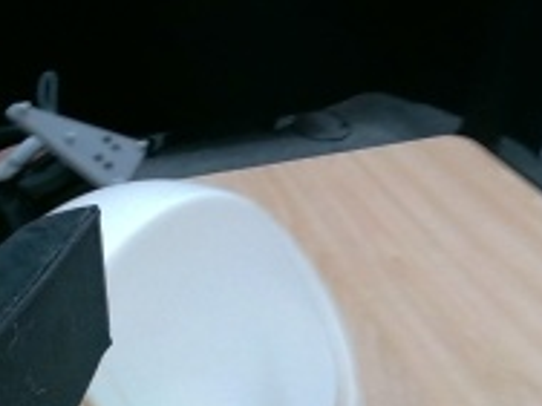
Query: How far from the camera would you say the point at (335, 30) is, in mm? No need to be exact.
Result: around 1587 millimetres
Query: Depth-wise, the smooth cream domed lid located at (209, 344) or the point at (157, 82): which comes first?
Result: the smooth cream domed lid located at (209, 344)
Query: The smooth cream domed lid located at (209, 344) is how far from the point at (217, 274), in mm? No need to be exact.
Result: around 22 millimetres
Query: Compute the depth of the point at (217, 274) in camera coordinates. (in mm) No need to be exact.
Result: around 195 millimetres
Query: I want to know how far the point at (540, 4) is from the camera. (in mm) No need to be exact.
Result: around 1426 millimetres
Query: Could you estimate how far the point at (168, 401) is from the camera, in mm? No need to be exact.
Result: around 172 millimetres
